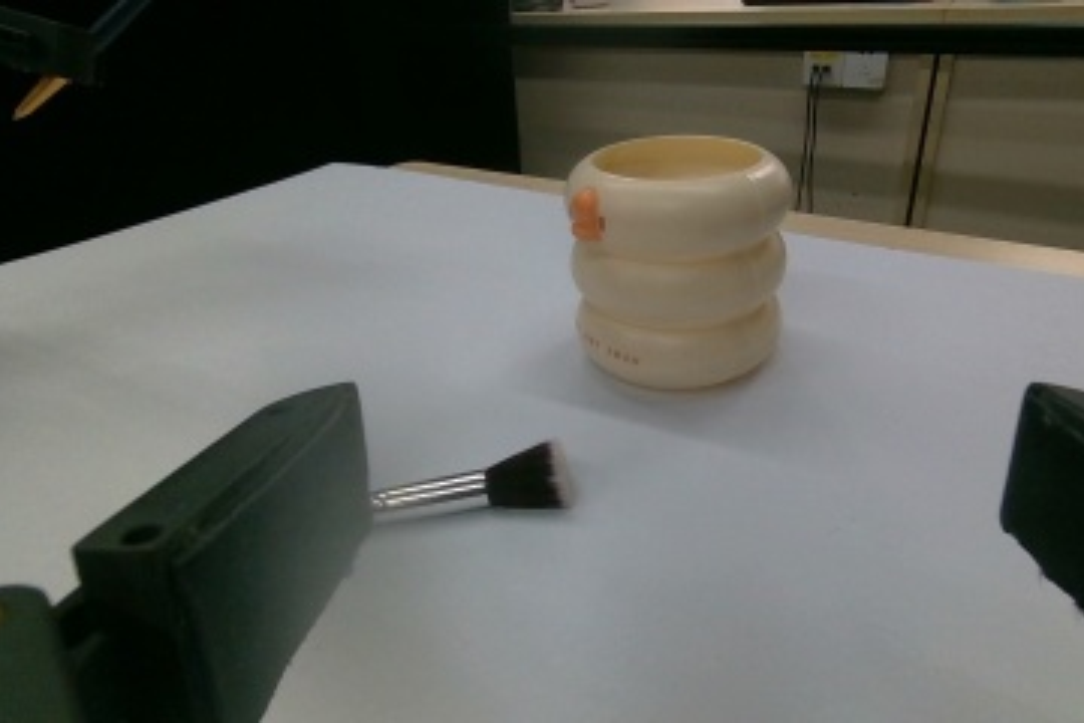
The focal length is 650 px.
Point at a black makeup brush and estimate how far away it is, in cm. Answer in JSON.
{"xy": [501, 480], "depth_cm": 24.1}
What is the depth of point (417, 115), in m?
1.224
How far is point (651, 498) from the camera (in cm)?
24.7
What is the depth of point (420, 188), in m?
0.613
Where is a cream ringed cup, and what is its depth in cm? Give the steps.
Position in the image: (682, 257)
Opposite edges: (573, 263), (784, 263)
Size in the image = 784 - 573 = 211 px
Real size: about 9.4 cm
Depth = focal length * real size / size in the image = 650 * 9.4 / 211 = 29.0 cm
